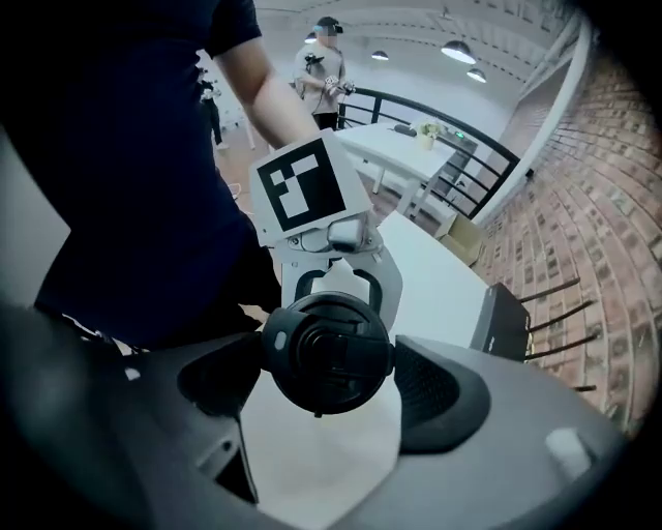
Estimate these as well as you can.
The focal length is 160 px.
> What is the depth value of the surface at (x=291, y=175)? Tell me briefly.
Close to 9.5 centimeters.
> depth from camera for the surface at (x=304, y=253)
Tell me briefly.
It's about 13.9 centimeters away.
> Report the depth value at the surface at (x=407, y=172). Tell me briefly.
Roughly 60.4 centimeters.
